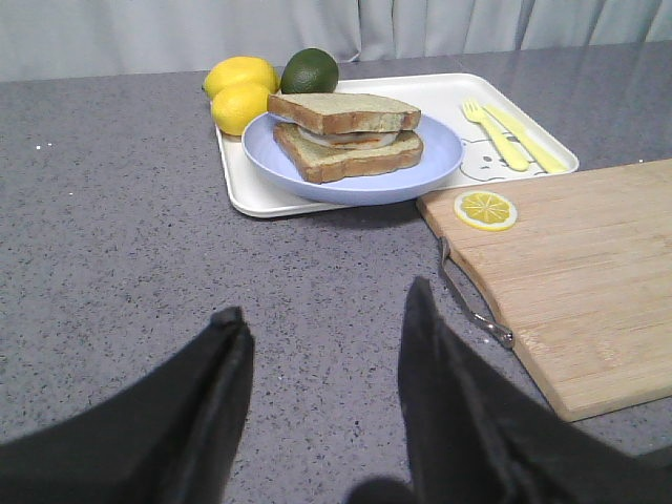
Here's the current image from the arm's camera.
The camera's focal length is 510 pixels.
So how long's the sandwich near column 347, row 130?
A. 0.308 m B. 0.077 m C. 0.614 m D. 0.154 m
D
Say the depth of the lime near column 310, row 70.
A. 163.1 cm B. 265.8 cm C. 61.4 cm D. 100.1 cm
C
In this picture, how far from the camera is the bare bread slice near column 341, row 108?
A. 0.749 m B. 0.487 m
B
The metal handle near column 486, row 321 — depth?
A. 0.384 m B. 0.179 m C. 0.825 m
A
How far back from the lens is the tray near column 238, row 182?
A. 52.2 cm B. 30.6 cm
A
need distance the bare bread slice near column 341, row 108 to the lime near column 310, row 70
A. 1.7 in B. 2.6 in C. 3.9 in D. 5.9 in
D
